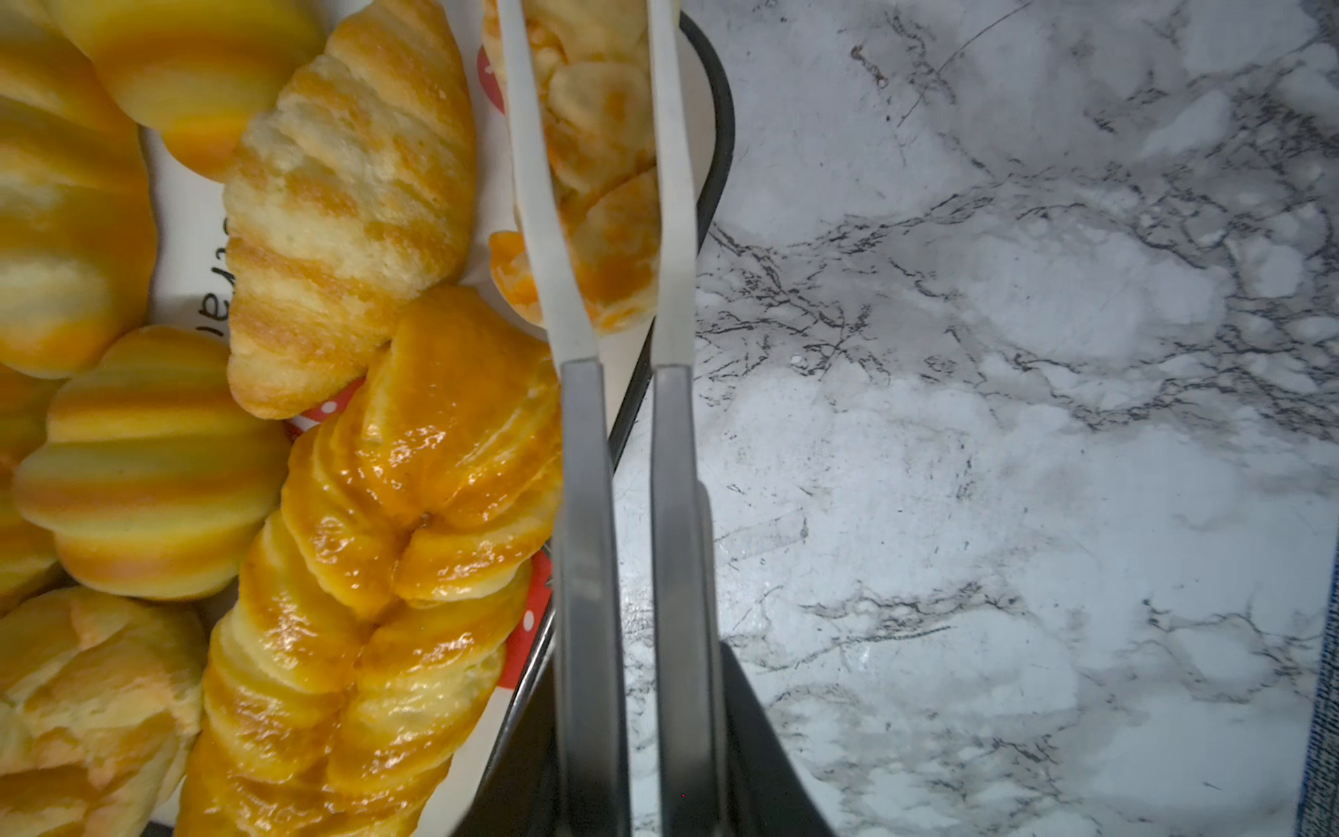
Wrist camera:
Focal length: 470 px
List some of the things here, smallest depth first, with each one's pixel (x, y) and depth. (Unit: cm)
- golden croissant: [351, 198], 13.7 cm
- golden croissant: [194, 72], 13.9 cm
- golden croissant: [148, 479], 14.4 cm
- golden croissant: [361, 644], 17.2 cm

